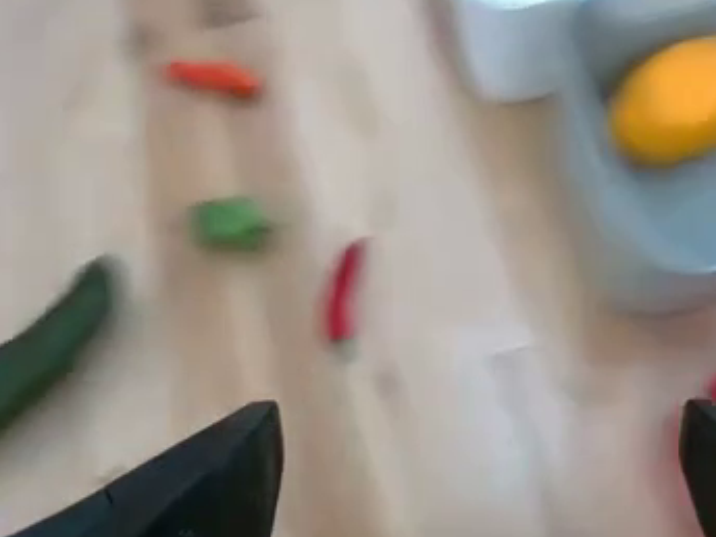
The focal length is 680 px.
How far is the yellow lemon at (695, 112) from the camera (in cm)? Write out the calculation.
True size ≈ 5.3 cm
Opposite edges: (664, 50), (713, 149)
Size in the image = √((713 − 664)² + (149 − 50)²) = 110 px
Depth = focal length × true size ÷ size in the image = 680 × 5.3 ÷ 110 = 32.8 cm
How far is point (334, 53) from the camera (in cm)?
39.1
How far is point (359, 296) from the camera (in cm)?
34.1
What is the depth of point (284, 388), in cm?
32.6
